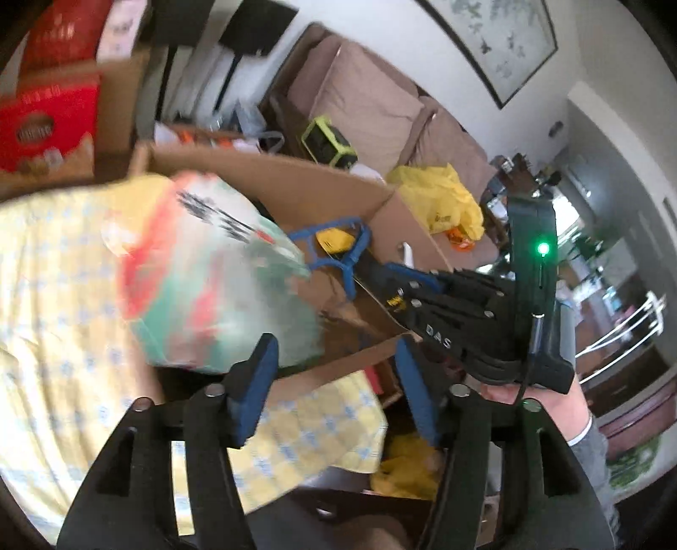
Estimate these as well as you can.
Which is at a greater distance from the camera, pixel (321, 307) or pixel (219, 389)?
Pixel (321, 307)
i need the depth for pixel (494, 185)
2247 millimeters
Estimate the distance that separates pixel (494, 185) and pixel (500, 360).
2781 millimeters
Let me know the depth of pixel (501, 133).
1829 millimeters
